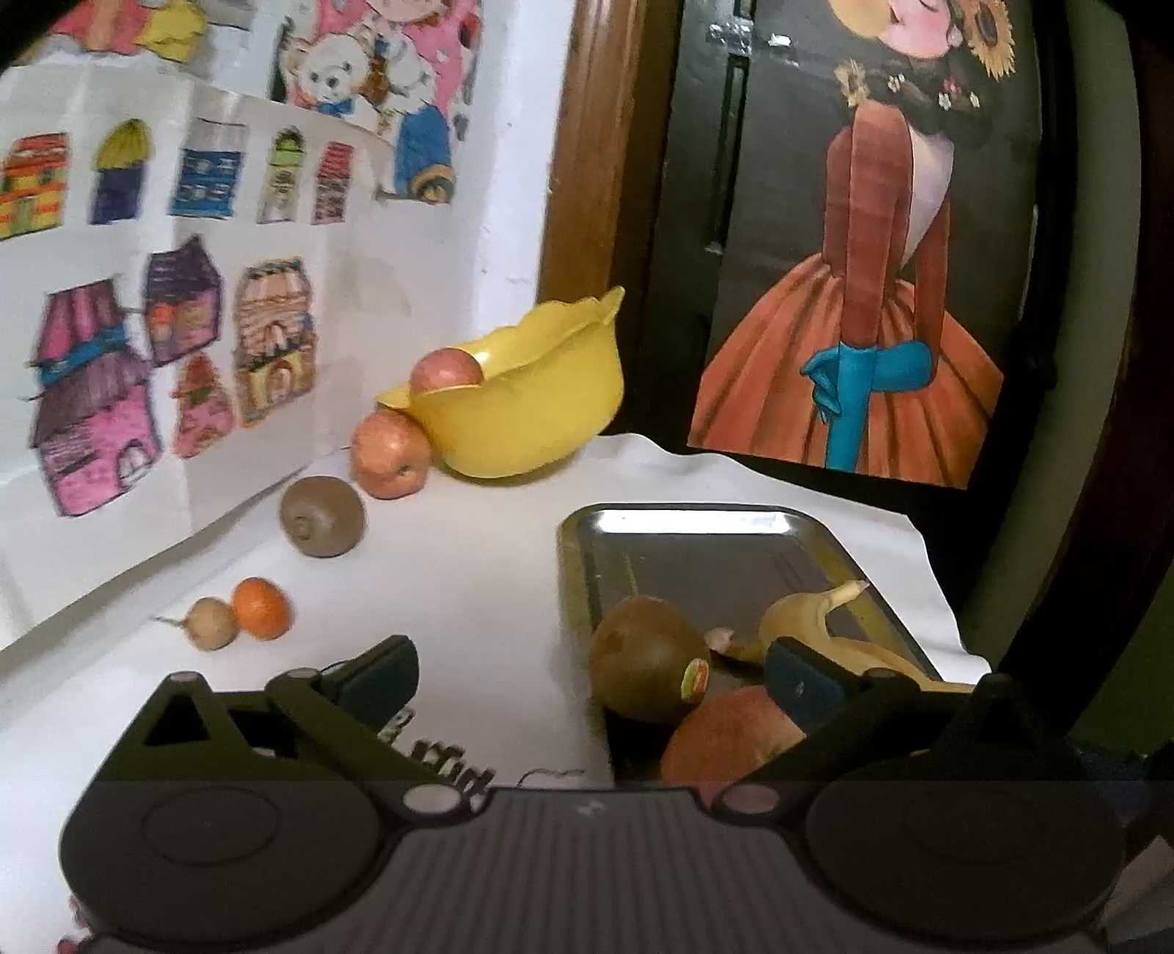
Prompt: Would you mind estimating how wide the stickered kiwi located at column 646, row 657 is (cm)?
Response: Roughly 5.1 centimetres.

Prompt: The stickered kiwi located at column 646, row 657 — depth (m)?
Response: Depth: 0.216 metres.

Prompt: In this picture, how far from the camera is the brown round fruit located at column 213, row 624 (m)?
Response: It's roughly 0.221 metres from the lens.

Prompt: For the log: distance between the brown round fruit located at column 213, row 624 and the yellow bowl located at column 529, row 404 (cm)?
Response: About 25.0 centimetres.

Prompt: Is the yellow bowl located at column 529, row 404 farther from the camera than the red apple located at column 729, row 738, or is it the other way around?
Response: That would be the yellow bowl.

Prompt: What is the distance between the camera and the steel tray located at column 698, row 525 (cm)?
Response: Estimated at 41.1 centimetres.

